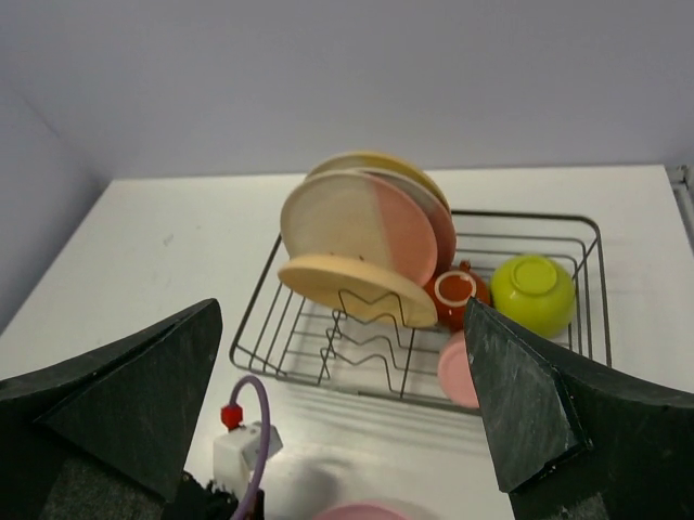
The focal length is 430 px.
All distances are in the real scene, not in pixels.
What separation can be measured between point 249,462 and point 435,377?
246 millimetres

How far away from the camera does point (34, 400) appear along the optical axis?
0.215ft

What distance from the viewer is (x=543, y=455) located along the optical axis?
8.5cm

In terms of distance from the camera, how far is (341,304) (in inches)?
22.73

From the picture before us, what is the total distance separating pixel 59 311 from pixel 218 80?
49.6cm

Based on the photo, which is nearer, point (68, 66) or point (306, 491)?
point (306, 491)

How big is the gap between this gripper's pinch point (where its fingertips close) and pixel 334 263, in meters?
0.301

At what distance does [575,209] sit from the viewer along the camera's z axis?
2.147 ft

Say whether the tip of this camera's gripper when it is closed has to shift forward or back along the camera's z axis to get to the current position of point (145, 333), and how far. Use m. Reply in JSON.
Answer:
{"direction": "back", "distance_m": 0.040}

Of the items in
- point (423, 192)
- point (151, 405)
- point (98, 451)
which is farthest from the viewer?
point (423, 192)

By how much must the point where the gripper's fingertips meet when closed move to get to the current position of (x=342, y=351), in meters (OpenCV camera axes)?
(-0.014, 0.111, 0.440)

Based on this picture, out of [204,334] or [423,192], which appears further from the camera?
[423,192]

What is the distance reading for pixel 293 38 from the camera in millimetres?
625

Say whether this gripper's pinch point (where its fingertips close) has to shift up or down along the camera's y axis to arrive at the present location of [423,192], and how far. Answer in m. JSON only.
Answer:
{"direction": "up", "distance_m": 0.093}

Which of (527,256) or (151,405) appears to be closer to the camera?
(151,405)

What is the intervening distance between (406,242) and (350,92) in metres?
0.302

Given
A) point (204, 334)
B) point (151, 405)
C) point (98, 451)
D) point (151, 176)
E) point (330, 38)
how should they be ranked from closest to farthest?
point (98, 451) → point (151, 405) → point (204, 334) → point (330, 38) → point (151, 176)

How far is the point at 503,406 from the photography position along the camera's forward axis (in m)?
0.108

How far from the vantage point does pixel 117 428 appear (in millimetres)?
87

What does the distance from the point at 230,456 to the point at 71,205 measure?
80.4 cm

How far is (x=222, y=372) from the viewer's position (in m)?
0.610

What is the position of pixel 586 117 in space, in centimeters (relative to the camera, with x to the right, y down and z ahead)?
(34.7, -21.2, 63.6)

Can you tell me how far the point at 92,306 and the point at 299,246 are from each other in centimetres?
43.3

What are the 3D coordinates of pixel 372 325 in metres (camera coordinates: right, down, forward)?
(0.023, 0.095, 0.602)

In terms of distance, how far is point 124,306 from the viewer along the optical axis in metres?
0.727

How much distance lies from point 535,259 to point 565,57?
0.935ft

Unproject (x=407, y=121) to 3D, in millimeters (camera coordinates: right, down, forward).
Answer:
(85, -226, 706)
